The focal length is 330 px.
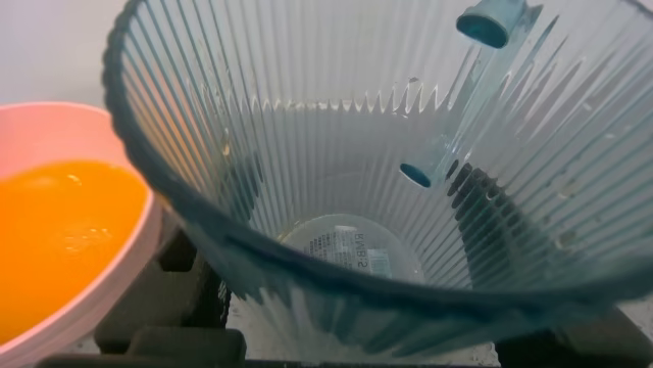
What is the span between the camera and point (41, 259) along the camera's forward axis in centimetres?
19.5

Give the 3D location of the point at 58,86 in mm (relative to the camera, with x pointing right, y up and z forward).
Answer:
(-220, 84, 272)

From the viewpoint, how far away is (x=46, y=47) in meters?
0.248

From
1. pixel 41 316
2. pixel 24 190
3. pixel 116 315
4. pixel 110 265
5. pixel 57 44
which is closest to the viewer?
pixel 116 315

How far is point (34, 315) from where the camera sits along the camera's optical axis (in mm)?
178

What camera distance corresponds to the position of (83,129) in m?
0.200

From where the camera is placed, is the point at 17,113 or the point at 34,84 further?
the point at 34,84

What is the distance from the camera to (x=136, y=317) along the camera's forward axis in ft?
0.216

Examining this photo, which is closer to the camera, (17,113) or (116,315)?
(116,315)

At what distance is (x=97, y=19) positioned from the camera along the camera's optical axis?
23.9 centimetres

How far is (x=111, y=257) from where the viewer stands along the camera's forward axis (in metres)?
0.201

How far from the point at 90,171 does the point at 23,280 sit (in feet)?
0.232

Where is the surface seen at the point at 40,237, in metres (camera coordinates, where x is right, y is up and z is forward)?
(-0.173, -0.030, 0.200)

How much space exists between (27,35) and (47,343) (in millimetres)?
229

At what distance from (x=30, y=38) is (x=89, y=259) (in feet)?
0.574

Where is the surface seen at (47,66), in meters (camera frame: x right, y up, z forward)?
(-0.219, 0.095, 0.259)

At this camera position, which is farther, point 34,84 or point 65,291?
point 34,84

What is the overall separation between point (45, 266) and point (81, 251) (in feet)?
0.062

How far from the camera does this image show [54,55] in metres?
0.253

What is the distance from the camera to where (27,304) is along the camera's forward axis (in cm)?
18.1

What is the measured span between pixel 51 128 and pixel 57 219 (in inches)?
2.21

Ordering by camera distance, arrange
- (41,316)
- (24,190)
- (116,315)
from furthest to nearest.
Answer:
1. (24,190)
2. (41,316)
3. (116,315)
